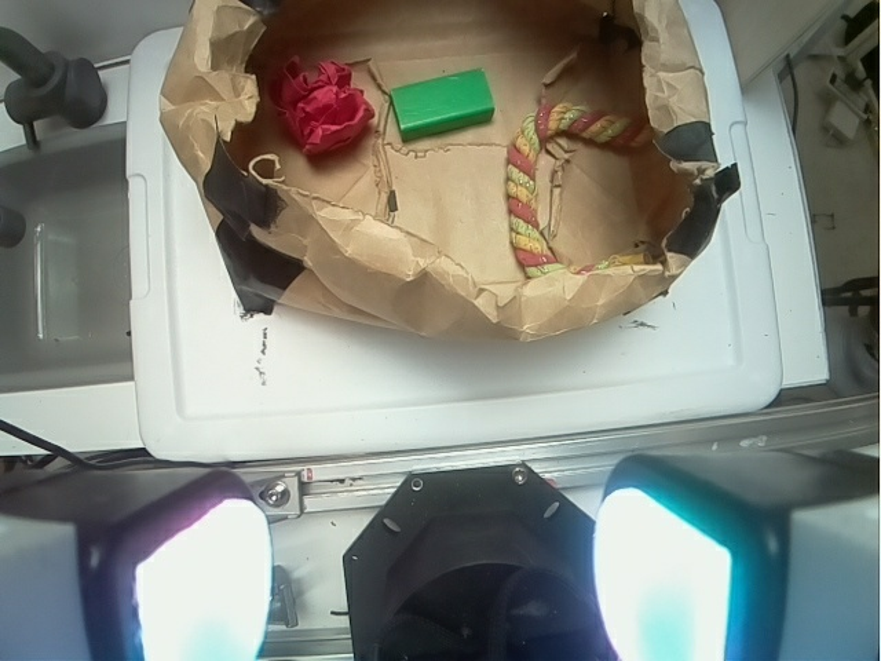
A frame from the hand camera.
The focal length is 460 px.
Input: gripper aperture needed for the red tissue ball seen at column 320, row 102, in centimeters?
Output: Roughly 4.7 cm.
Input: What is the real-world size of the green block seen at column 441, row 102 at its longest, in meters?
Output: I'd guess 0.062 m.
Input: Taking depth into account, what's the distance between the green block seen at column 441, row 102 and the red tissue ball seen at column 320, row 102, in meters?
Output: Around 0.077 m, point to point.
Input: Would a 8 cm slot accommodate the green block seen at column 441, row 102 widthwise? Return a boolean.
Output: True
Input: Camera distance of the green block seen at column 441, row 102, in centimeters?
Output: Around 28.3 cm.
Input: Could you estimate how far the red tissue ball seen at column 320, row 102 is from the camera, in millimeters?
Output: 256 mm from the camera.
